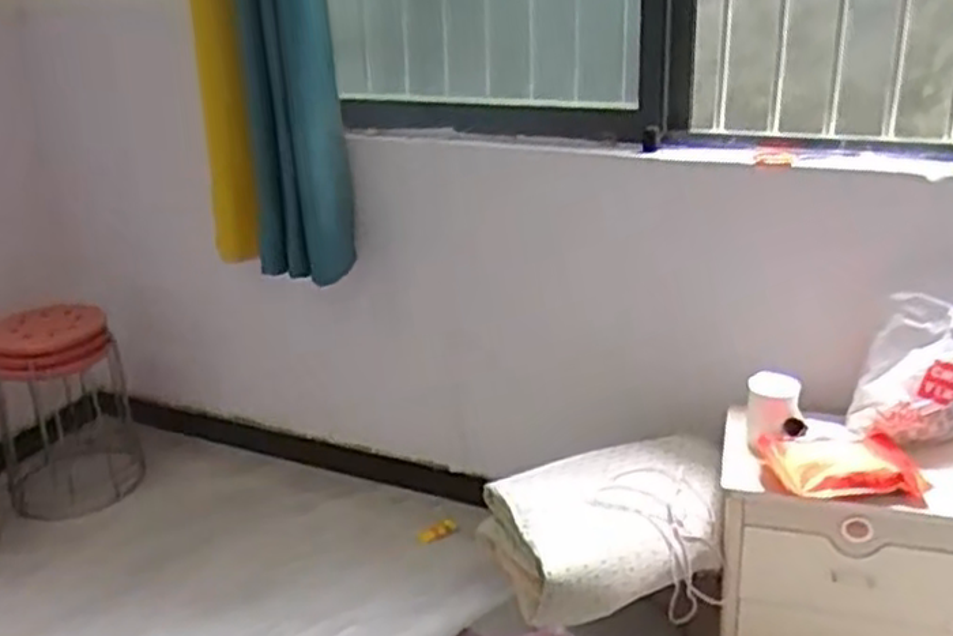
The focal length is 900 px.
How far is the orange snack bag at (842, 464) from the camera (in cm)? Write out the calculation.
Opposite edges: (759, 461), (920, 470)
Real size ≈ 29.2 cm
Apparent size = √((920 - 759)² + (470 - 461)²) = 161 px
Distance = focal length · real size / apparent size = 900 · 29.2 / 161 = 163.2 cm
